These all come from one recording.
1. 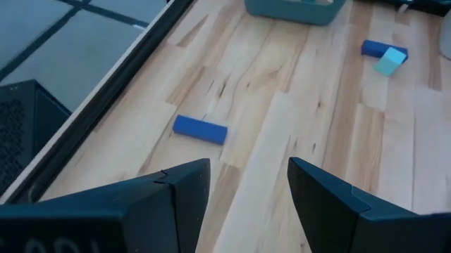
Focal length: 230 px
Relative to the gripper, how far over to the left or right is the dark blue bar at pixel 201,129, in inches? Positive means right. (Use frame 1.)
-1.9
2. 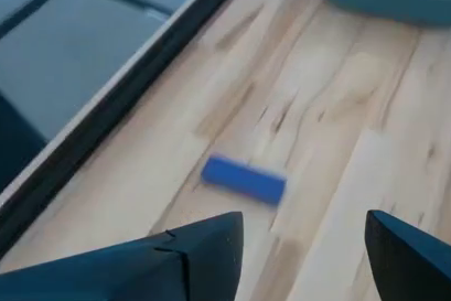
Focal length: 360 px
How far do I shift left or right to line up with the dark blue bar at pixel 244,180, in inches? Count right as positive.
-1.4
